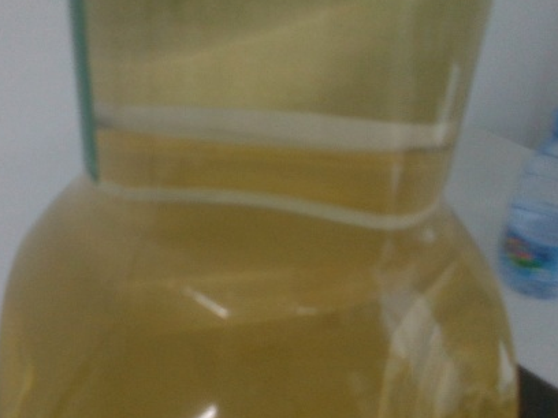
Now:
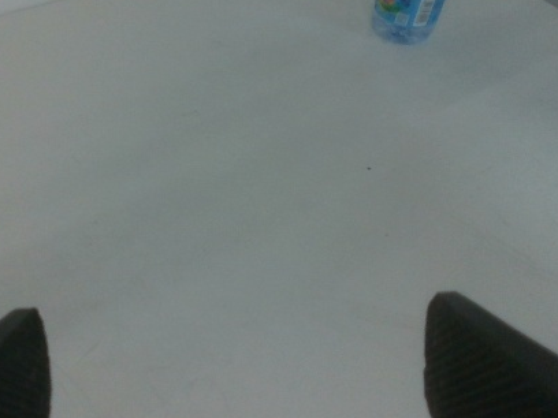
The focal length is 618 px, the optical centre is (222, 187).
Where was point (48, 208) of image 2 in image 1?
out of view
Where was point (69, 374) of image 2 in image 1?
out of view
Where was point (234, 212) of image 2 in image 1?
out of view
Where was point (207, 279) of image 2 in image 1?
out of view
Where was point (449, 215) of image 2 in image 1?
out of view
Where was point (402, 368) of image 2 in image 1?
out of view
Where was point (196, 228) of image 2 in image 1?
out of view
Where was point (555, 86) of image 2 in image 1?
out of view
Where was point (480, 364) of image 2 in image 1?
on the gripper
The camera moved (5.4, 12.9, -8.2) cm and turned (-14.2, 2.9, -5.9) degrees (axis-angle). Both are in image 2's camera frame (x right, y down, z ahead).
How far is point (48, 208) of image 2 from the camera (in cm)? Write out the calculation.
In image 1: out of view, so can't triangulate
Depth ≈ 48.0 cm
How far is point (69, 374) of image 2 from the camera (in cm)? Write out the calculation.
In image 1: out of view, so can't triangulate
Depth ≈ 38.3 cm
